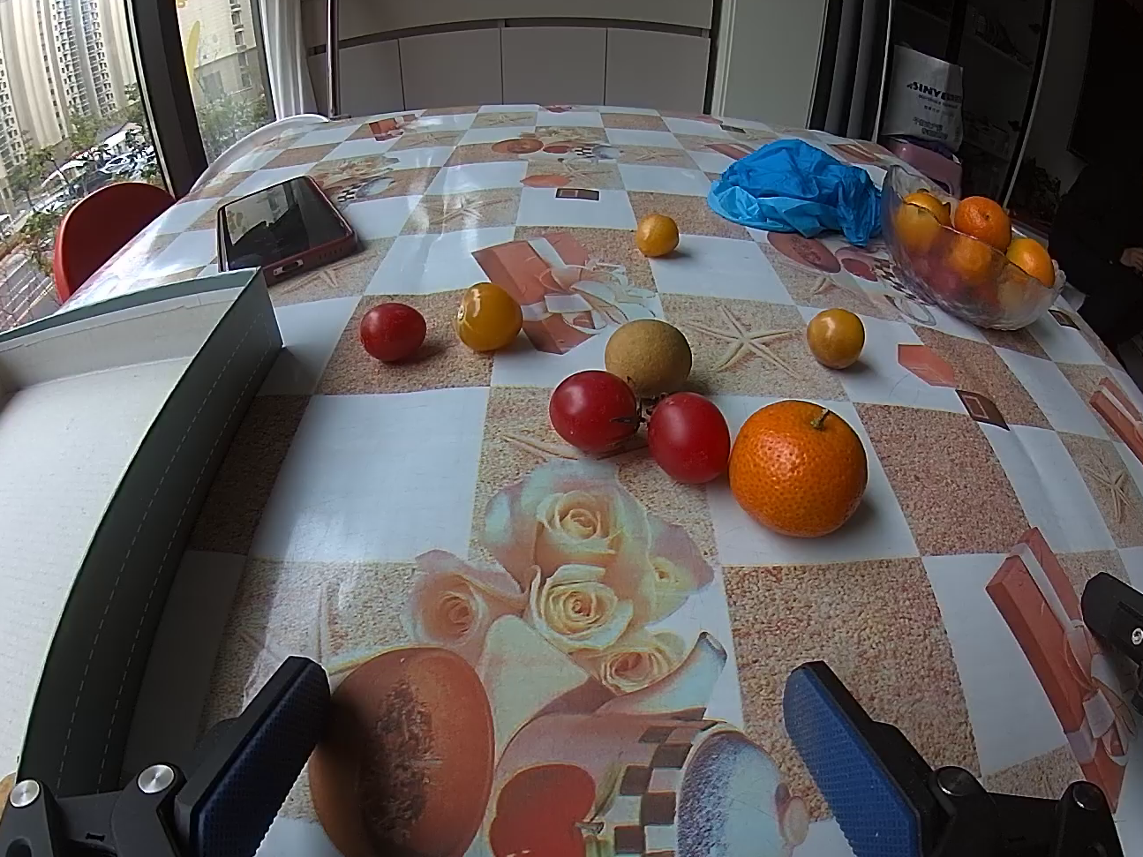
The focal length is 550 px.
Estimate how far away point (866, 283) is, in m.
0.243
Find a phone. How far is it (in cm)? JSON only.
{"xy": [286, 228], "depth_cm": 26.0}
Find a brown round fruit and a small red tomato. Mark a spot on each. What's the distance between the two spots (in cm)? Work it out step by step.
Brown round fruit: at (644, 351), depth ≈ 16.0 cm
Small red tomato: at (688, 435), depth ≈ 14.1 cm
Offset in the image plane ≈ 2.9 cm
Depth offset = 16.0 - 14.1 = 1.9 cm
Total distance = √(offset in the image plane² + depth offset²) = √(2.9² + 1.9²) = 3.5 cm
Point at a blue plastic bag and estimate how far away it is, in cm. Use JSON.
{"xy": [786, 184], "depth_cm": 26.4}
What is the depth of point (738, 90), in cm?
110.6
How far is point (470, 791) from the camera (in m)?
0.103
